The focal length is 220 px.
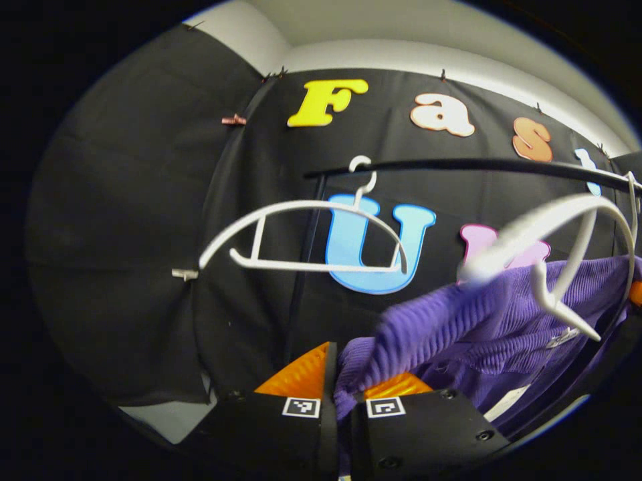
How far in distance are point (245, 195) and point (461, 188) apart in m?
0.698

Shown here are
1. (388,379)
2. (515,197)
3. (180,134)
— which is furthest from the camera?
(180,134)

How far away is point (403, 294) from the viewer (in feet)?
1.733

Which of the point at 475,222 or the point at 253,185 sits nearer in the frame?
the point at 475,222

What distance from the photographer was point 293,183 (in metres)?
0.662

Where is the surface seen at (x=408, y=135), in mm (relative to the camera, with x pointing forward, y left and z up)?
(532, -253, 359)

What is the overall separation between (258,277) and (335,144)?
1.830 feet

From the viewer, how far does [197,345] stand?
2.567 feet

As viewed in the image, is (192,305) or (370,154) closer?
(370,154)

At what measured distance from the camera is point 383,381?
0.079 meters

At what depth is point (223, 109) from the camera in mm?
666

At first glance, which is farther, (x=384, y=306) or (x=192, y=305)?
(x=192, y=305)

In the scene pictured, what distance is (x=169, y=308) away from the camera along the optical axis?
0.656m

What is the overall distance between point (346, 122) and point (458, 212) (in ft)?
1.550

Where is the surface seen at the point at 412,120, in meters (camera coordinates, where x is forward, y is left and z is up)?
(0.525, -0.275, 0.429)

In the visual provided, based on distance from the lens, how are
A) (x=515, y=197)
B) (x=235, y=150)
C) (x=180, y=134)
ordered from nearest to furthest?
1. (x=515, y=197)
2. (x=180, y=134)
3. (x=235, y=150)

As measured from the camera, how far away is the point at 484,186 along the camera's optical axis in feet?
1.497

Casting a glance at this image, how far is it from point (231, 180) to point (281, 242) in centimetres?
35.4

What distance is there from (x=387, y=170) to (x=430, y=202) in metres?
0.334

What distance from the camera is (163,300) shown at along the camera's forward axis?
2.072 feet

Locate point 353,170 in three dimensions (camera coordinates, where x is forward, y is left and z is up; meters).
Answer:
(0.293, -0.045, 0.117)

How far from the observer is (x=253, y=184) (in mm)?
710

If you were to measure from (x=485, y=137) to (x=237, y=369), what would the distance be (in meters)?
1.373
